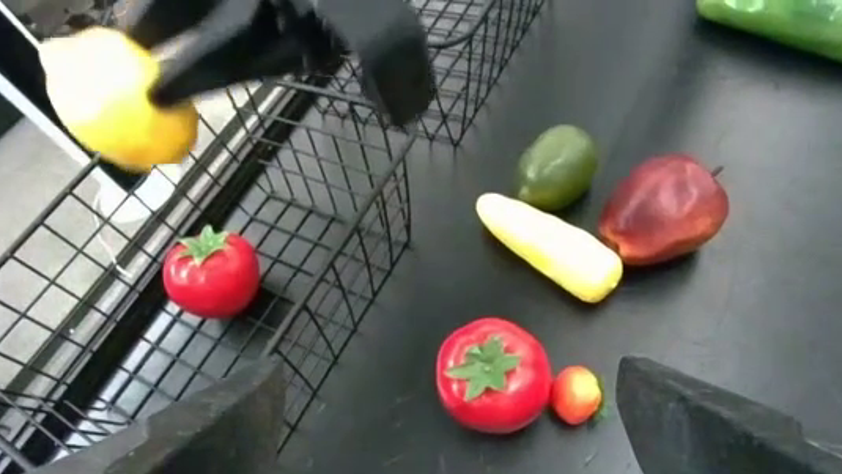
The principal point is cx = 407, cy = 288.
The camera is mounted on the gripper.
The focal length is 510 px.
Q1. Using the camera's axis convention (x right, y up, z backward), give the vector in centimeters that goes from the gripper's fingertips to the red apple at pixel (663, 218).
A1. 15.4, 6.4, -21.6

